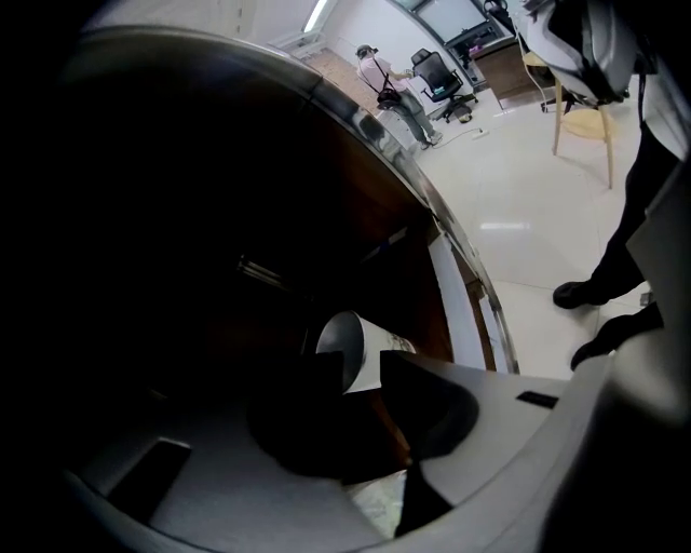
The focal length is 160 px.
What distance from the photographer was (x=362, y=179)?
0.216 m

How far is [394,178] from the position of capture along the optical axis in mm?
206

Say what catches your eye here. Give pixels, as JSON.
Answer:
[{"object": "paper cup", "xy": [365, 349]}]

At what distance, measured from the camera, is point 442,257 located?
189 mm

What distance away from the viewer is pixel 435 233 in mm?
190

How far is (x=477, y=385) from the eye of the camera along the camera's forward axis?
4.2 cm
